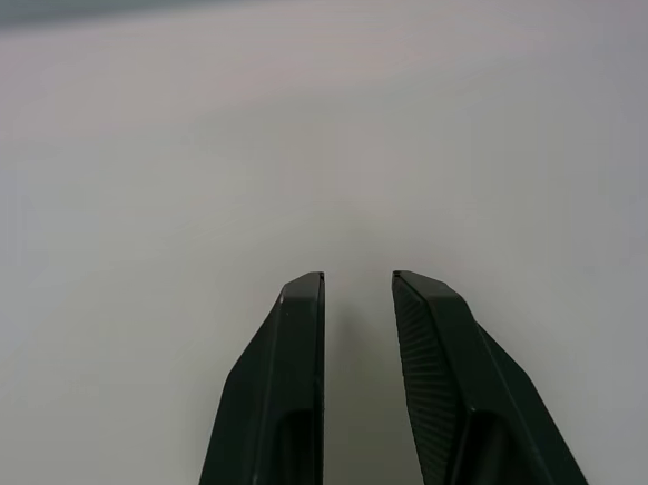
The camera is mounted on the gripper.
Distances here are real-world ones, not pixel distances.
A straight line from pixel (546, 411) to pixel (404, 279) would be 0.035 meters long.
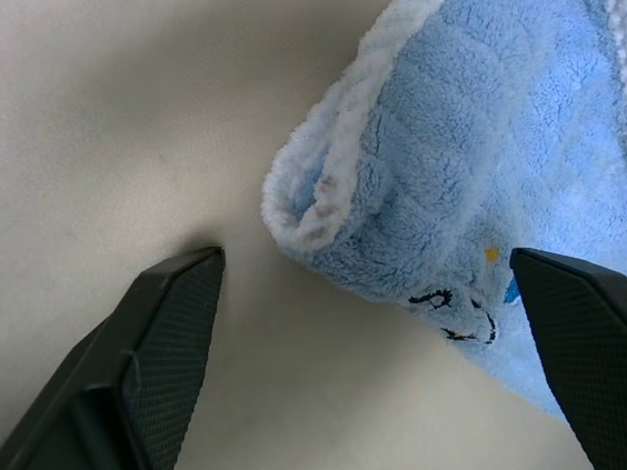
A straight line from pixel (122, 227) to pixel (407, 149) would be 0.059 meters long.
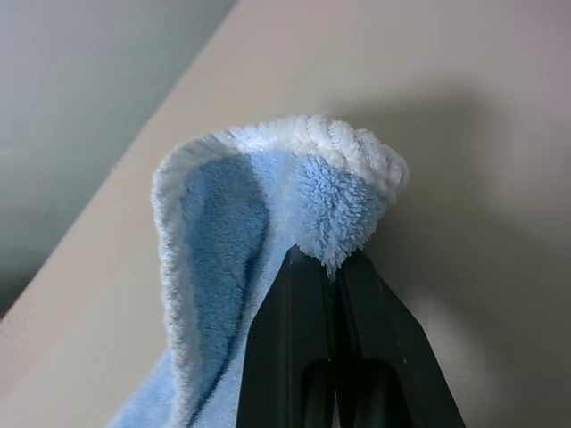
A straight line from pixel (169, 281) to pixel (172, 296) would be 0.005 meters long.
